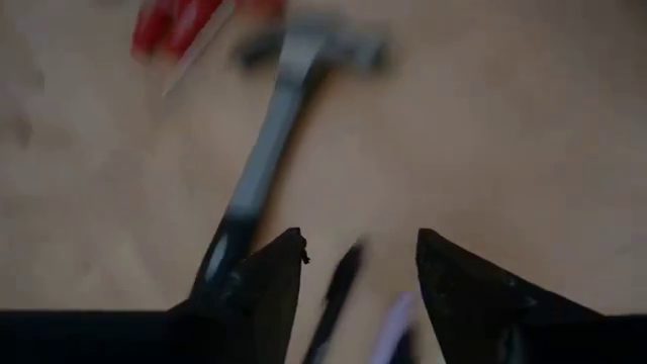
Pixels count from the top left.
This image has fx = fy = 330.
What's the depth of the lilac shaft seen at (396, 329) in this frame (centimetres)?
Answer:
18 centimetres.
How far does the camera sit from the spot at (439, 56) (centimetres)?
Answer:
20 centimetres.
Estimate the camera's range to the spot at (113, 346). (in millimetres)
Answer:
35 millimetres.
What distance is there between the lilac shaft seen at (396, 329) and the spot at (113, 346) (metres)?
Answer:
0.17 metres.
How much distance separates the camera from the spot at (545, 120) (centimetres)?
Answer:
17 centimetres.
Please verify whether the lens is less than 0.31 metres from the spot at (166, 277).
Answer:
Yes.
